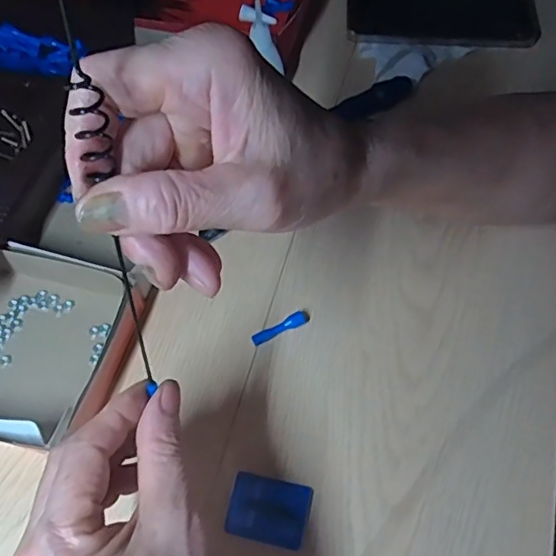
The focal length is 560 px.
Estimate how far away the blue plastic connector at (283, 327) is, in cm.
37.9
